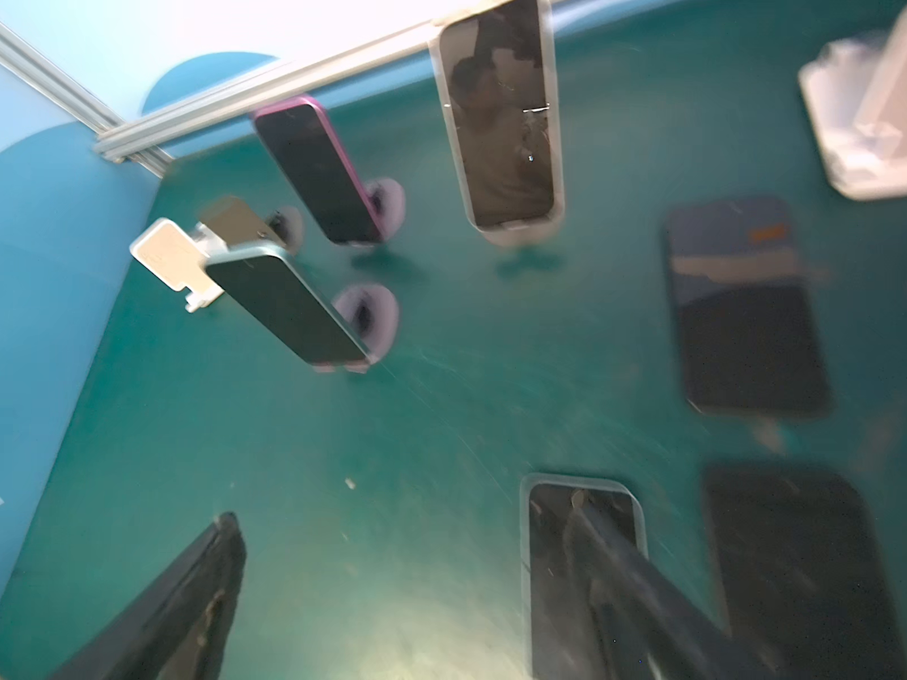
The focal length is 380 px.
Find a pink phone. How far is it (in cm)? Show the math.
Pixel: (297, 135)
Edge pixels: (280, 102), (355, 242)
Size in pixels = √((355 - 280)² + (242 - 102)²) = 159 px
Real size ≈ 14.2 cm
Depth = focal length · real size / size in pixels = 380 · 14.2 / 159 = 33.9 cm
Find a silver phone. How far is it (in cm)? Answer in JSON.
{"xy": [255, 272], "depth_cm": 25.3}
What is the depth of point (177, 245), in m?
0.465
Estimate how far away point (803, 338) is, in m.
0.241
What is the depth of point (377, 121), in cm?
49.6
